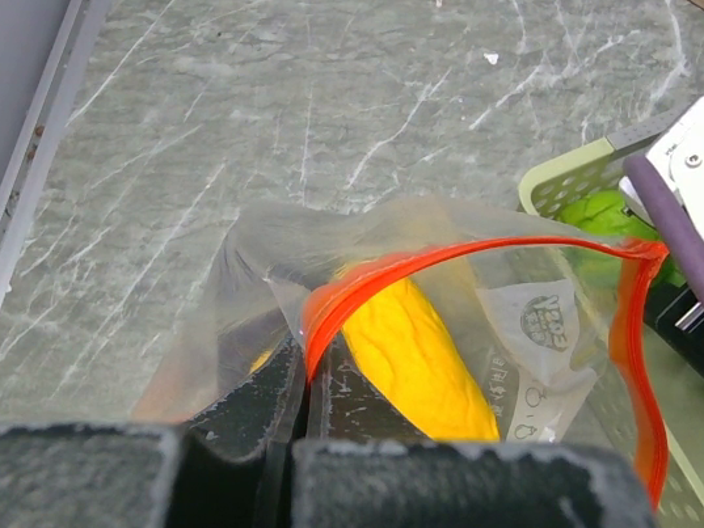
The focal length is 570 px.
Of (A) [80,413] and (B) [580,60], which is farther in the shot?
(B) [580,60]

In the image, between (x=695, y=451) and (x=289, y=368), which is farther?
(x=695, y=451)

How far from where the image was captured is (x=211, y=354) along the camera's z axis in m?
0.366

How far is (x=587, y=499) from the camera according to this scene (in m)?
0.032

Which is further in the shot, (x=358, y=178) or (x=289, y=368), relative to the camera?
(x=358, y=178)

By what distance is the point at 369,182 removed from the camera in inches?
16.13

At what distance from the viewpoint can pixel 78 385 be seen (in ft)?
1.185

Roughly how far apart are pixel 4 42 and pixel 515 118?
0.405 meters

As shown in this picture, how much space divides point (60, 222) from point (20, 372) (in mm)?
109

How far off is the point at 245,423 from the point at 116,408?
1.031ft

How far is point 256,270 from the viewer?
382mm

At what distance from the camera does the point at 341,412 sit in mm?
85

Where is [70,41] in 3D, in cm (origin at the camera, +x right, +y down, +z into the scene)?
(-24.4, -19.3, 48.3)

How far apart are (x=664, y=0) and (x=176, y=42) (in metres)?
0.401

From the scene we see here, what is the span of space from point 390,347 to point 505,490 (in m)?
0.240

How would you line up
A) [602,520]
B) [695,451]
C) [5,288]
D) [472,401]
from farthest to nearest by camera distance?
[5,288] > [695,451] > [472,401] > [602,520]

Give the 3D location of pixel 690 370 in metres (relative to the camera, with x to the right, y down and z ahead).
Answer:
(0.212, 0.067, 0.356)

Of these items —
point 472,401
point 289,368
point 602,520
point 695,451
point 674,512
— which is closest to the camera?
point 602,520

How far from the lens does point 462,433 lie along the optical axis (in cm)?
25.7

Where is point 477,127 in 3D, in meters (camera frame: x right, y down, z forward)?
(0.094, -0.102, 0.424)

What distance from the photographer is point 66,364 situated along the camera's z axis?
14.42 inches

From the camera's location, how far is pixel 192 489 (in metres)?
0.038

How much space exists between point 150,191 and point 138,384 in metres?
0.139
